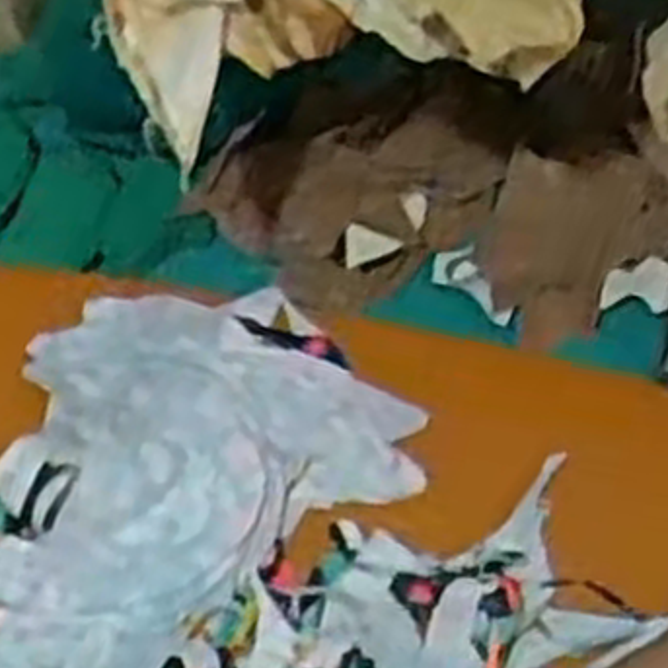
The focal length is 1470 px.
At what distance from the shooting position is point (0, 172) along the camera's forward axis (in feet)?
3.23

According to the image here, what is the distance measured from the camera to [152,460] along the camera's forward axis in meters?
0.71

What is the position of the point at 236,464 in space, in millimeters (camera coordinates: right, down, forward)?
(-46, 62, 715)

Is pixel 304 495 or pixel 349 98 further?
pixel 349 98

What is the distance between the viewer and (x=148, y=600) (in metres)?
0.68

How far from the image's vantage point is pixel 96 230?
94.4cm

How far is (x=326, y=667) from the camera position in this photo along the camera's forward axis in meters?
0.63

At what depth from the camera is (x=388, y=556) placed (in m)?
0.68

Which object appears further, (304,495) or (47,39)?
(47,39)

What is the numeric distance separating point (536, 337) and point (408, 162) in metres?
0.14

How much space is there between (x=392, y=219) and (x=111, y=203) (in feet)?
0.59

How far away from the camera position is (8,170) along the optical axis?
98.6 centimetres

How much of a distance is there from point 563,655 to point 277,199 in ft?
1.24

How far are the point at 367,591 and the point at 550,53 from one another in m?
0.25

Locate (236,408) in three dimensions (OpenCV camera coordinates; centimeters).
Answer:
(-4.7, 3.6, 72.8)

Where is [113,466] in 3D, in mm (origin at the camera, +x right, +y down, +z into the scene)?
(-102, 62, 712)

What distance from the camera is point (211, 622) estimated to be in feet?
2.21

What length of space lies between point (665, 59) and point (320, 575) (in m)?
0.28

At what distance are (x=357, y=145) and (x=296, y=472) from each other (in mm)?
280

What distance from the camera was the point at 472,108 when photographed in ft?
2.99
